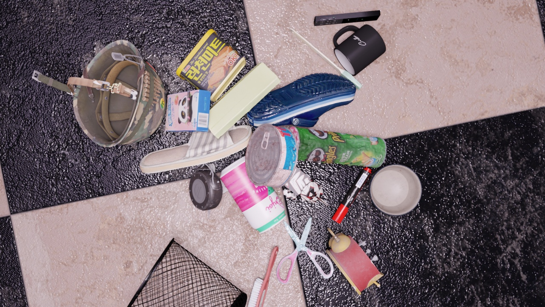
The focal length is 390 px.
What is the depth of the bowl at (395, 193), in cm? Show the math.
Edge pixels: (369, 189), (421, 189)
Actual size: about 12.0 cm
Size in the image = 421 - 369 = 52 px
Depth = focal length * actual size / size in the image = 390 * 12.0 / 52 = 90.0 cm
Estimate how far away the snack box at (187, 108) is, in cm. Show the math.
Edge pixels: (166, 110), (209, 110)
Actual size: about 9.6 cm
Size in the image = 209 - 166 = 43 px
Depth = focal length * actual size / size in the image = 390 * 9.6 / 43 = 87.1 cm
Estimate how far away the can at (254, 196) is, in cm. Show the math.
Edge pixels: (231, 163), (274, 225)
Actual size: about 17.3 cm
Size in the image = sqrt((274 - 231)^2 + (225 - 163)^2) = 75 px
Depth = focal length * actual size / size in the image = 390 * 17.3 / 75 = 90.0 cm
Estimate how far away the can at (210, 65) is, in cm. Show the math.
Edge pixels: (228, 44), (194, 86)
Actual size: about 12.5 cm
Size in the image = sqrt((228 - 194)^2 + (86 - 44)^2) = 54 px
Depth = focal length * actual size / size in the image = 390 * 12.5 / 54 = 90.3 cm
